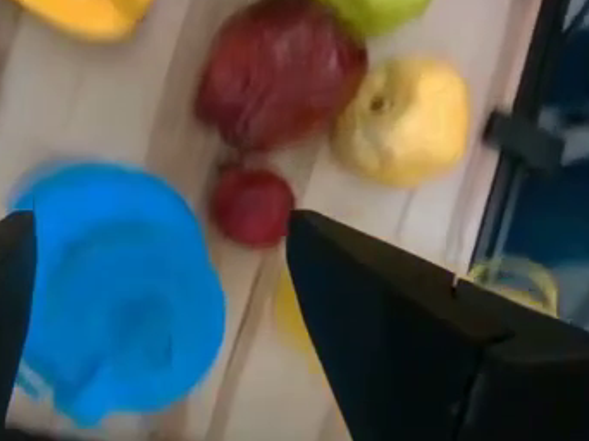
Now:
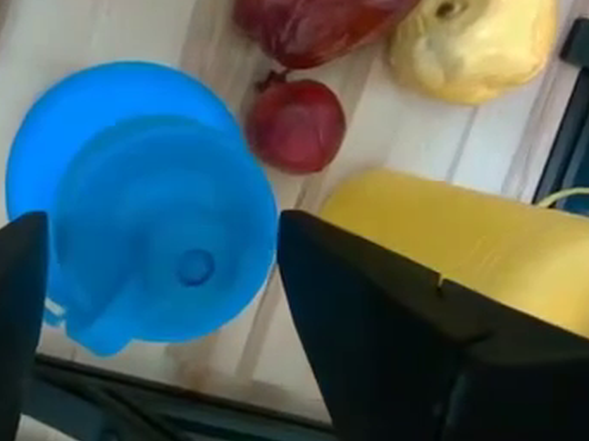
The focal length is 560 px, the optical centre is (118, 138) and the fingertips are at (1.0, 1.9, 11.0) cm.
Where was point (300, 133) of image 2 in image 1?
[256, 214]
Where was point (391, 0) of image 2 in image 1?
[329, 100]
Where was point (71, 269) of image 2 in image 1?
[55, 344]
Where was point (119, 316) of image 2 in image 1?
[99, 389]
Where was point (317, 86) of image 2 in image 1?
[269, 175]
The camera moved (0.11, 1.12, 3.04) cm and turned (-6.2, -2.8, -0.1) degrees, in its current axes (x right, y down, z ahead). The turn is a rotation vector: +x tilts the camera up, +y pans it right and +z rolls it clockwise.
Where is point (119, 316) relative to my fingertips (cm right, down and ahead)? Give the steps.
In image 1: (99, 389)
Lens distortion: small
With the camera's turn undone = (99, 389) rotated by (6.2, 2.8, 0.1) degrees = (126, 319)
Shift in x = 126 - 119 = 7 px, too small to triangulate
Estimated depth ≈ 10.4 cm
Right of the camera = (x - centre x) × depth / focal length = (119 - 118) × 10.4 / 560 = 0.0 cm
Down from the camera = (y - centre y) × depth / focal length = (316 - 138) × 10.4 / 560 = 3.3 cm
From the fingertips = (right, down, depth) - fingertips = (0.0, 3.3, 10.4) - (1.0, 1.9, 11.0) = (-1.0, 1.4, -0.6) cm
Would closing now pinch that exact spot? maybe
